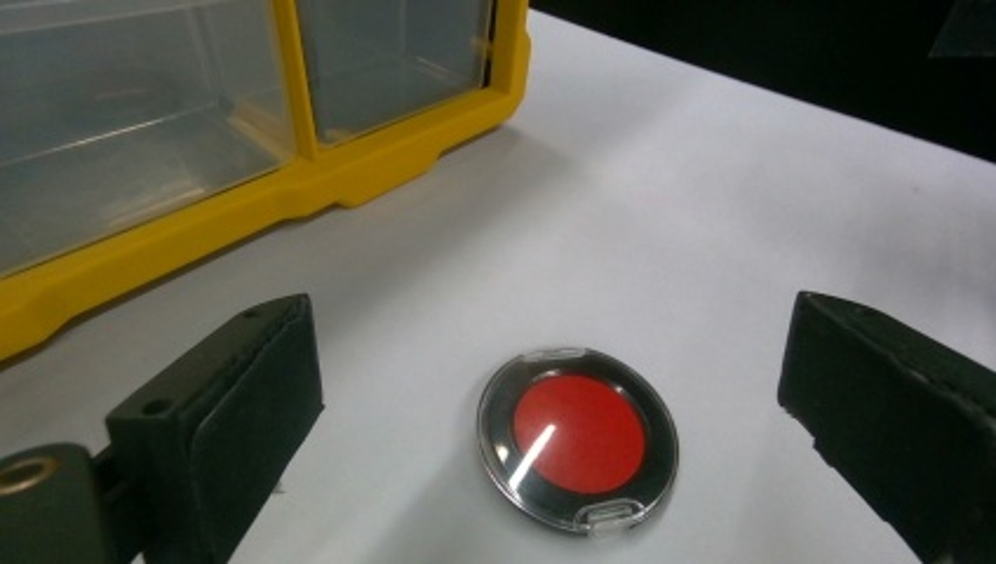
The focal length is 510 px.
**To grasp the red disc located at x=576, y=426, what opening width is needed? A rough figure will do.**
roughly 40 millimetres

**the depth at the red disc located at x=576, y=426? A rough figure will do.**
roughly 157 millimetres

